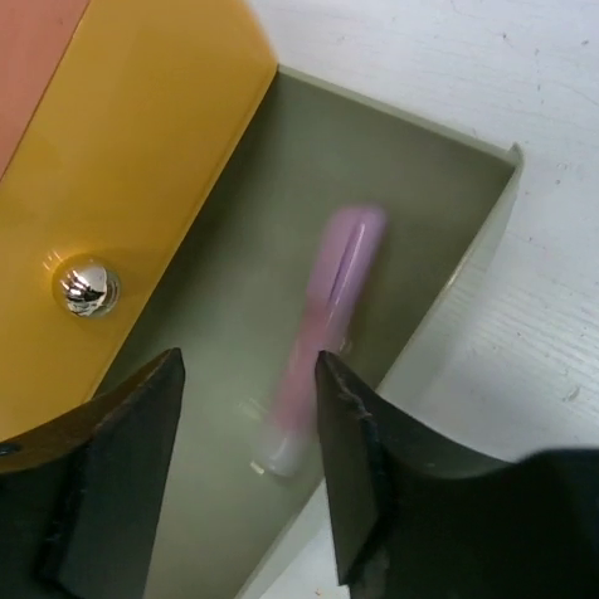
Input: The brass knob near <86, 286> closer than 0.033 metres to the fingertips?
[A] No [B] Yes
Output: [A] No
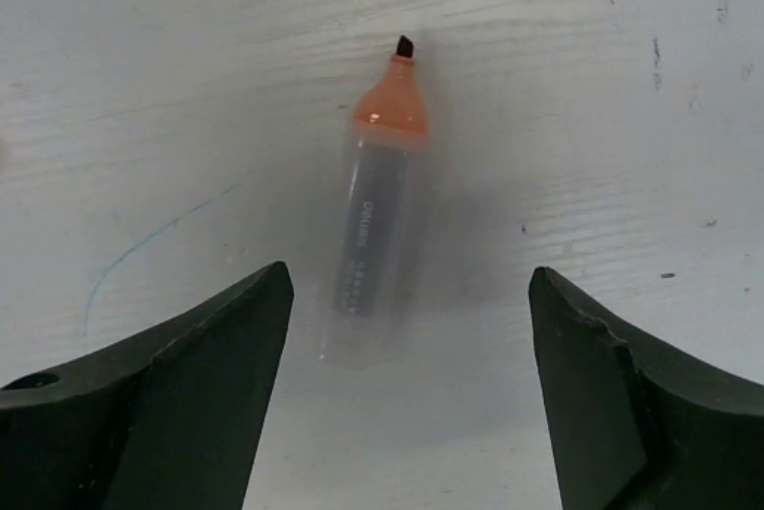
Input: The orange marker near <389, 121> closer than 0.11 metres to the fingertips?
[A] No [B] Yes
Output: [B] Yes
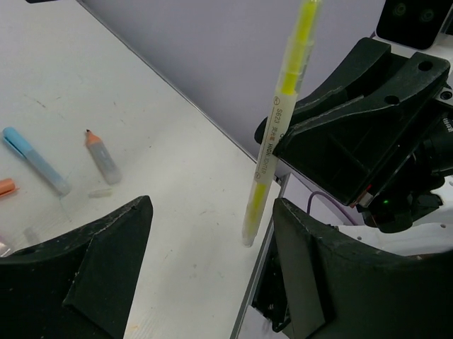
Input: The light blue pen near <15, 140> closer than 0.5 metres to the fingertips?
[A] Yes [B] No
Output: [A] Yes
